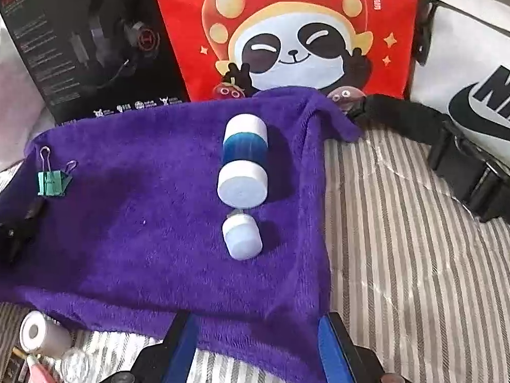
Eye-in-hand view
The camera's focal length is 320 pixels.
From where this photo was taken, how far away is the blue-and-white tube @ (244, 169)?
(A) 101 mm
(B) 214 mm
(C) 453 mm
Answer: (B)
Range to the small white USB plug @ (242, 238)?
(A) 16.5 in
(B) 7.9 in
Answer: (B)
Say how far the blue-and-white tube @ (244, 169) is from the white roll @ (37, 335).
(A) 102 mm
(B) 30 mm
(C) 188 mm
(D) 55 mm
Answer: (C)
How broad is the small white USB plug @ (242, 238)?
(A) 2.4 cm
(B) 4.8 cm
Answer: (A)
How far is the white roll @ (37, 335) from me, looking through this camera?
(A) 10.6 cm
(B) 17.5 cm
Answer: (B)
